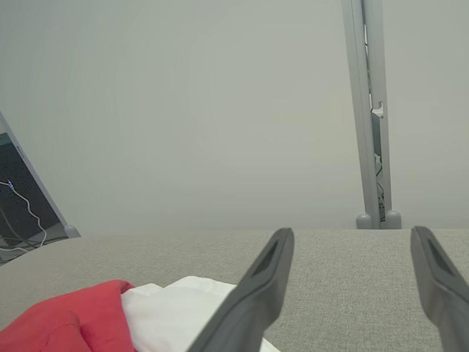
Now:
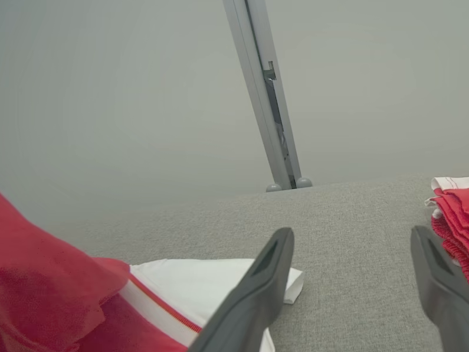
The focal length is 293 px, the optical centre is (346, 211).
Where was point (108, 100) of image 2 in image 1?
[234, 127]
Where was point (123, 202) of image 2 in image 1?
[230, 215]
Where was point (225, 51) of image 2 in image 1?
[339, 90]
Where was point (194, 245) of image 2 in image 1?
[318, 283]
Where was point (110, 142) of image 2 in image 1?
[229, 163]
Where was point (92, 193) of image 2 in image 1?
[206, 204]
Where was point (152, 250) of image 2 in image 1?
hidden
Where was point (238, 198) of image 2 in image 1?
[348, 235]
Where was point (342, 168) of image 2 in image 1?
[434, 205]
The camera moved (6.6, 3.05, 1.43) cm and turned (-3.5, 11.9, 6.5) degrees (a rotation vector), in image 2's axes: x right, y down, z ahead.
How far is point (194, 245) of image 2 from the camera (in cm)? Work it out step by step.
Match in image 1: (318, 283)
Lens distortion: small
With the camera's turn undone = (318, 283) rotated by (3.5, -11.9, -6.5) degrees = (263, 273)
Disparity in x = 263 − 194 = 69 px
Pixels from centre = 263 − 346 = -83 px
Depth = (focal length × move right − pixels from centre × move ahead) / disparity = (293 × 6.6 − (-83) × 1.43) / 69 = (1933.8 − (-118.69)) / 69 = 2052.49 / 69 = 29.7 cm
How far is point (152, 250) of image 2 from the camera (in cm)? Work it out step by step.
Match in image 1: hidden, so can't triangulate
Estimated depth ≈ 30.0 cm
